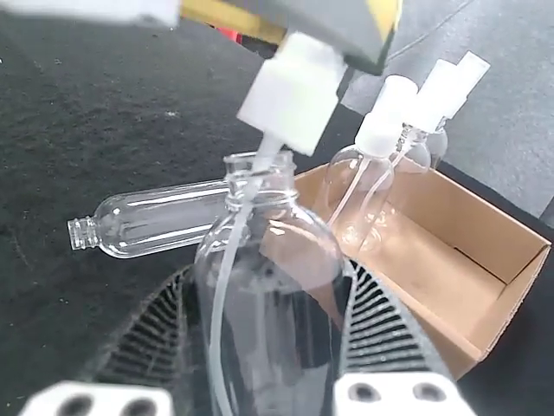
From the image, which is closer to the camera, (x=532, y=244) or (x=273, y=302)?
(x=273, y=302)

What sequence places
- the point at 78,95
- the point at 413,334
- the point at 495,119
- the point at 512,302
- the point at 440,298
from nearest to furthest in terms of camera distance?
1. the point at 413,334
2. the point at 512,302
3. the point at 440,298
4. the point at 78,95
5. the point at 495,119

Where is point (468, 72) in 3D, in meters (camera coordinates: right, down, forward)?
(0.129, -0.086, 0.259)

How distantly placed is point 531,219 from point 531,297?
12.9 centimetres

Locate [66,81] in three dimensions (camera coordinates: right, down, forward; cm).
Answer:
(-21.2, -12.6, 40.6)

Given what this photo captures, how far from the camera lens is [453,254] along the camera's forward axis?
323 mm

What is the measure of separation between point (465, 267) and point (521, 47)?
39.3 cm

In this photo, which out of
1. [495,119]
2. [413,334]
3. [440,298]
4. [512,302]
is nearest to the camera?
[413,334]

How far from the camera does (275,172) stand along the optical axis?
0.106m

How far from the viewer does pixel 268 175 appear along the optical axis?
4.18 inches

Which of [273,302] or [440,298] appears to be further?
[440,298]

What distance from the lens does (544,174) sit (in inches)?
21.77

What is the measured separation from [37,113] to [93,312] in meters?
0.221

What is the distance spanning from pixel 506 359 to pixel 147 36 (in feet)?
1.751

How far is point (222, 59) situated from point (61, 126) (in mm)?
248

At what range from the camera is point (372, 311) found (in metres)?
0.104

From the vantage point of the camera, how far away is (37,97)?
37.4 cm

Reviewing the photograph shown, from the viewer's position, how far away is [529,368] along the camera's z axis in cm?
25.4

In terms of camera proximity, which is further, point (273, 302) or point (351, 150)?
point (351, 150)

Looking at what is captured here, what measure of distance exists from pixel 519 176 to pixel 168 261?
0.540 metres

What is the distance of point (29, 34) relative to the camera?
0.473 metres

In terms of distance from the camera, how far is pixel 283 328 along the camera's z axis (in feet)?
0.364

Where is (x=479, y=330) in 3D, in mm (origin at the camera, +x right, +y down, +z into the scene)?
(132, 80, 251)
